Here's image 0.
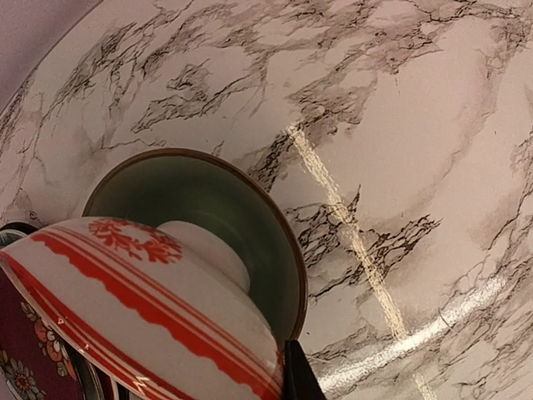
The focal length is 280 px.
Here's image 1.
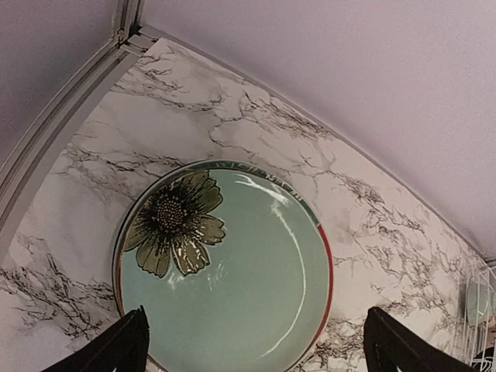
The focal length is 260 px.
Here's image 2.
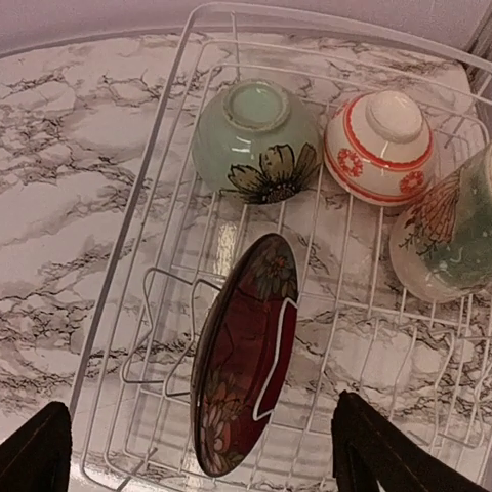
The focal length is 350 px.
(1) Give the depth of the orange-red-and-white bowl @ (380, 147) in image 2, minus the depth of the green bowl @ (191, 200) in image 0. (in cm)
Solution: 12.9
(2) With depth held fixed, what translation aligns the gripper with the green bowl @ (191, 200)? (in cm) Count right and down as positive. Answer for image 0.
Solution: -3.5, -4.0
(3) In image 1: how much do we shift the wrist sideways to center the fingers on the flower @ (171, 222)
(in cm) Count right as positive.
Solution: -6.9
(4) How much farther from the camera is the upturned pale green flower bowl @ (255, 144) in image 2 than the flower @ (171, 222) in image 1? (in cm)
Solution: 4.6
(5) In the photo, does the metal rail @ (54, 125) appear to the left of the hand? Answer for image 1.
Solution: Yes
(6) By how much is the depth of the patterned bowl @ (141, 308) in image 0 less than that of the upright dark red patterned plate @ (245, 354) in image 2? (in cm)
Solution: 15.1
